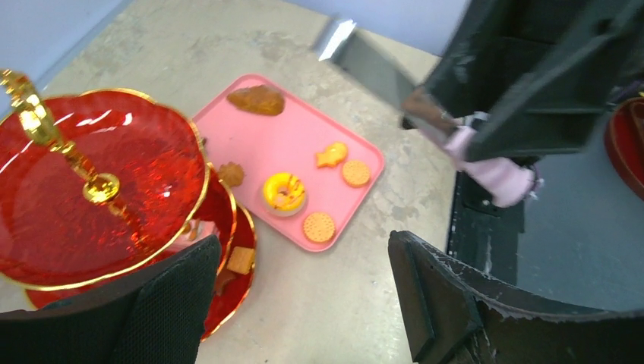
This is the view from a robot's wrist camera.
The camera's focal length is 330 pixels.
1. Horizontally, is the gripper to the left or right of the doughnut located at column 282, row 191 in the frame?
right
2. Which sideways direction, as seen in the image, moves the gripper away from the tray located at column 271, row 144?
right
